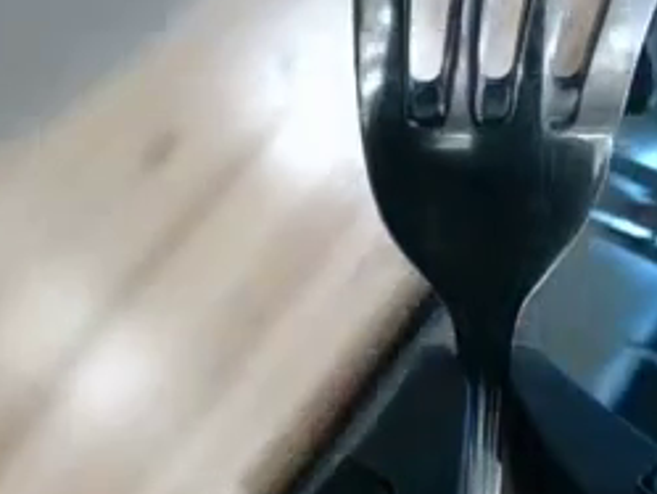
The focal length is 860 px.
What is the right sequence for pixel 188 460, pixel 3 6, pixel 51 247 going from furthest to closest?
pixel 188 460
pixel 51 247
pixel 3 6

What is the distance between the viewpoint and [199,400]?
17.72 inches

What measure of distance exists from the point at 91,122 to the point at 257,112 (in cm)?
8.7

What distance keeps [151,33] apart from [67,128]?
46 millimetres

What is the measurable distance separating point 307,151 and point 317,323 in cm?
12.2

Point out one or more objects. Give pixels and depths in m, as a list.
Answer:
- metal fork (486,188): 0.099 m

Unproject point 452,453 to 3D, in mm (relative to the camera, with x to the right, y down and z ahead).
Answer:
(11, 18, 75)

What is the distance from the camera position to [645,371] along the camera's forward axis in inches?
172.65

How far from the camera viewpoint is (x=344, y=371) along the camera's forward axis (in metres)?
0.562

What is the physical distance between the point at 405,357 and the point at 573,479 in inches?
20.96

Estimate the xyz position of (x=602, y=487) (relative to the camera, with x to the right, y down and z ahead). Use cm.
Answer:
(2.2, 1.9, 6.8)

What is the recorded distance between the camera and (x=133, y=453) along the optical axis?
0.426 metres

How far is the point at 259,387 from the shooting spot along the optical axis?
0.489 metres

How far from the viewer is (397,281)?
1.851ft

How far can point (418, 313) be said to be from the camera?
0.606 m

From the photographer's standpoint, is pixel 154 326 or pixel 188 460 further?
pixel 188 460

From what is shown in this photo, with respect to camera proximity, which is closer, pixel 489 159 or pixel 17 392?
pixel 489 159

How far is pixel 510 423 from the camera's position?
0.089 metres
